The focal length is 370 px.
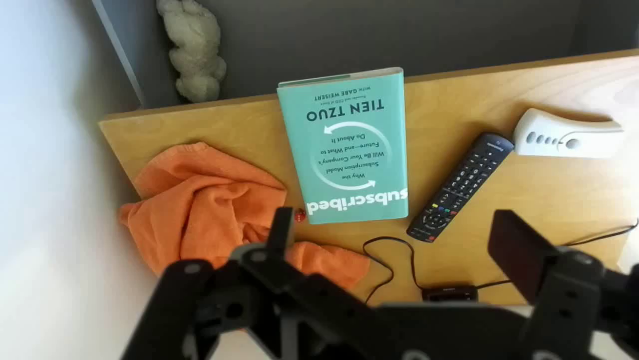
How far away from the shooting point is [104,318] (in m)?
0.619

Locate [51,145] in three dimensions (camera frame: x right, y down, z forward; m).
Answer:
(-0.397, -0.053, 0.538)

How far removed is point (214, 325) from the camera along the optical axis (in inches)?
4.44

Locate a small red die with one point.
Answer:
(299,215)

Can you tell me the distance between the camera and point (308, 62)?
27.68 inches

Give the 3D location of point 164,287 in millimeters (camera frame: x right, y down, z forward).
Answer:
(-42, 28, 98)

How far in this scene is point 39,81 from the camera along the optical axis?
52.2cm

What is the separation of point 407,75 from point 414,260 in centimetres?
34.7

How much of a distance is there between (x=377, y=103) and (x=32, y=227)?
1.614ft

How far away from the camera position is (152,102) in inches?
24.19

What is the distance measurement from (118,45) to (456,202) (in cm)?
55.9

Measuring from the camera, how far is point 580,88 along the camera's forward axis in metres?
0.455

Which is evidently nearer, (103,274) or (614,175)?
(614,175)

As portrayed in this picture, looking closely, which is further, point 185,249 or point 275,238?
point 185,249

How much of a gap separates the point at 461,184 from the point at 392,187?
0.318ft

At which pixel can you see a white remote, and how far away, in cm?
[564, 135], 45.8 cm

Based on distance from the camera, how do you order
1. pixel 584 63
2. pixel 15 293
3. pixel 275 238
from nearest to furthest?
pixel 275 238 < pixel 584 63 < pixel 15 293

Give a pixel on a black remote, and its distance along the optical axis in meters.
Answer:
(459, 187), 0.530 meters

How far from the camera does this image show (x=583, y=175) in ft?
1.729

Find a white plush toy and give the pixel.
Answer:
[194, 50]

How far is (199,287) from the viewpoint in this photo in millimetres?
98
